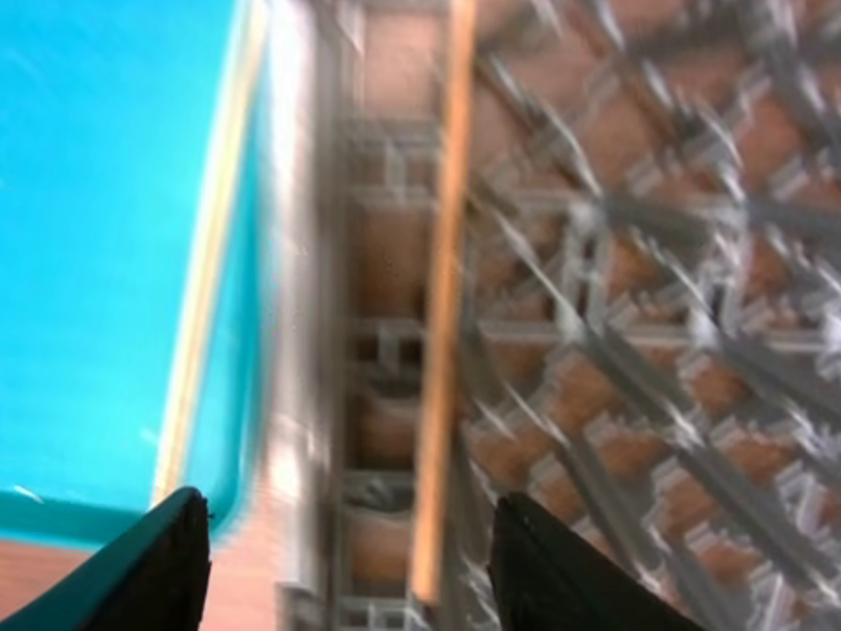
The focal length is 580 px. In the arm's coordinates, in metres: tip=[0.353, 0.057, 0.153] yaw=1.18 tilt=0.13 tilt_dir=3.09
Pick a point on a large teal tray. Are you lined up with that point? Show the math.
Large teal tray: at (2, 117)
Going straight down, the gripper lands at: (365, 285)
Error right in the picture: about -0.150 m
Error up in the picture: about 0.067 m
Picture right, in the arm's axes = (cos(yaw), sin(yaw)) = (cos(1.18), sin(1.18)) = (0.381, 0.925)
Picture up, in the arm's axes = (-sin(yaw), cos(yaw)) = (-0.925, 0.381)
Move = error right * picture right + error up * picture up = -0.150 * (0.381, 0.925) + 0.067 * (-0.925, 0.381) = (-0.119, -0.113) m
Target = tip + move = (0.353, 0.057) + (-0.119, -0.113) = (0.234, -0.056) m
Distance to move = sqrt((-0.119)^2 + (-0.113)^2) = 0.164 m
Lined up (within 0.02 m)? 0.164 >= 0.02, so no
